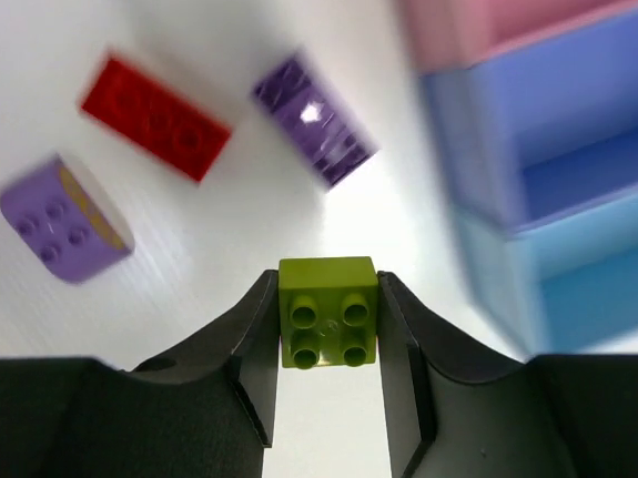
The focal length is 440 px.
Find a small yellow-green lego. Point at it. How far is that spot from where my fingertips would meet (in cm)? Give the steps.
Where the fingertips would meet: pixel (329, 280), depth ~ 14.9 cm
Small yellow-green lego: pixel (327, 317), depth ~ 13.2 cm
Ahead = object depth - fingertip depth = 13.2 - 14.9 = -1.7 cm
Right of the fingertips ~ 0.0 cm
Down from the fingertips ~ 0.9 cm
Distance = sqrt(ahead**2 + right**2 + down**2) = sqrt((-1.7)**2 + 0.0**2 + 0.9**2) = 1.9 cm
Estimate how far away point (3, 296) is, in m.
0.239
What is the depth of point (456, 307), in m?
0.279
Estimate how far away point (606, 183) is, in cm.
20.4
